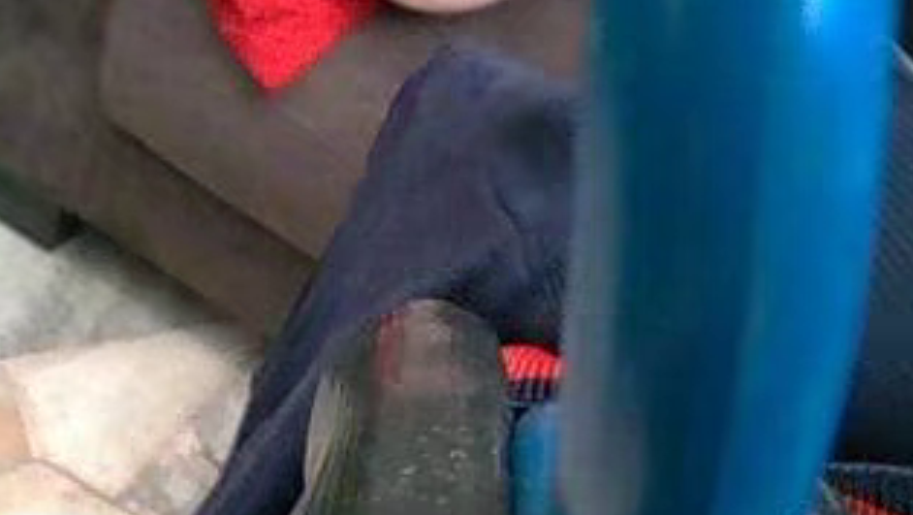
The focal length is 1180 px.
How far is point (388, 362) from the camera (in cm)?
8.1
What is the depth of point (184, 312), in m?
1.112
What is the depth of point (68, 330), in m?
1.041
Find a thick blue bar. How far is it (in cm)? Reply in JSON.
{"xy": [713, 123], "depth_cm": 4.7}
